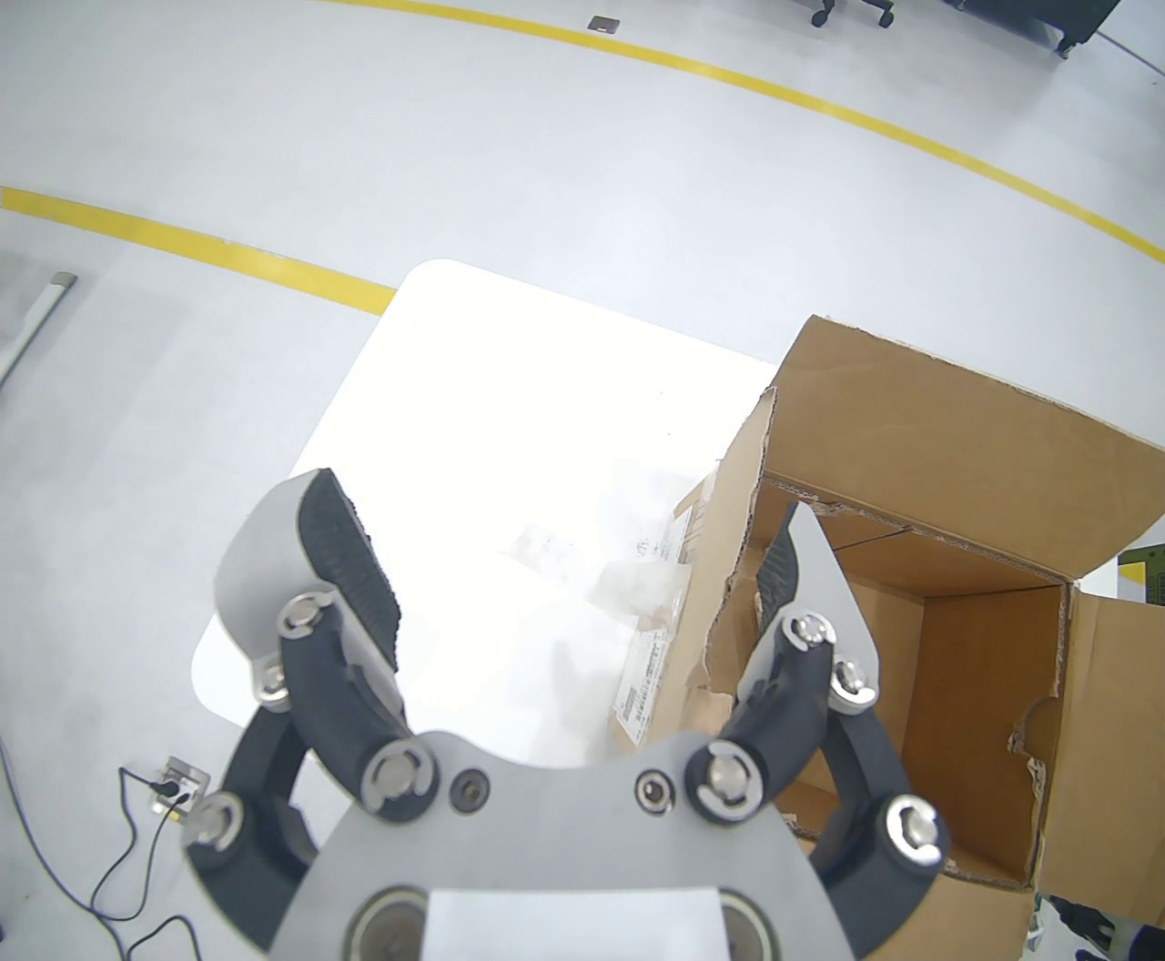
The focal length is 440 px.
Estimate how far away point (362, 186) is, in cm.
139.0
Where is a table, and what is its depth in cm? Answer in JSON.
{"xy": [475, 456], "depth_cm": 50.4}
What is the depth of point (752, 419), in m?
0.241
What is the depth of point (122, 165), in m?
1.412
